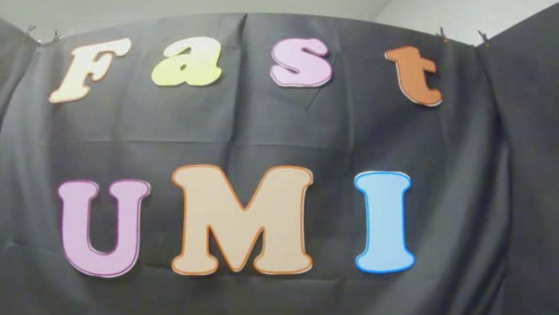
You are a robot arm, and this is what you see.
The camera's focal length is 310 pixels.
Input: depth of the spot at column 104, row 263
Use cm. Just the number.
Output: 67.6
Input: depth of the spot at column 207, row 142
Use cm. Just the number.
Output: 81.7
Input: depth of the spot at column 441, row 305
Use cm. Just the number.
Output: 66.8
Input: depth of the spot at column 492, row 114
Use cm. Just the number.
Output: 86.4
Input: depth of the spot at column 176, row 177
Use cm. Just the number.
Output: 76.7
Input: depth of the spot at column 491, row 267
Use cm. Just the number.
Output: 69.1
